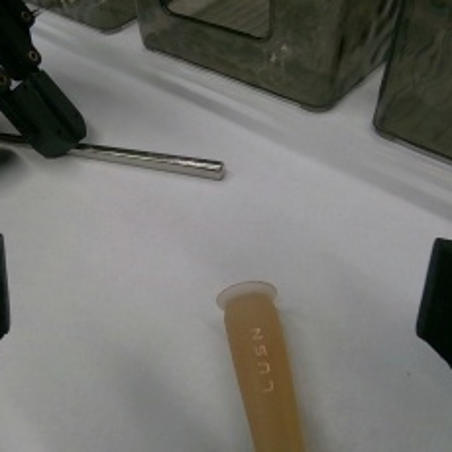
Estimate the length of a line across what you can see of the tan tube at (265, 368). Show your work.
Real span ≈ 1.7 cm
Edge pixels: (236, 374), (290, 363)
Span in the image = √((290 - 236)² + (374 - 363)²) = 55 px
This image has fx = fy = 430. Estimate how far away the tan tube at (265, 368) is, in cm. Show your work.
Distance = focal length · real span / span in the image = 430 · 1.7 / 55 = 13.3 cm
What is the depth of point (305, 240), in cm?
17.2
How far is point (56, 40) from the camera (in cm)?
33.8
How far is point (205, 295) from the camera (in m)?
0.163
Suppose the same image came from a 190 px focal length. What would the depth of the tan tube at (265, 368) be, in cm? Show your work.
Distance = focal length · real span / span in the image = 190 · 1.7 / 55 = 5.9 cm
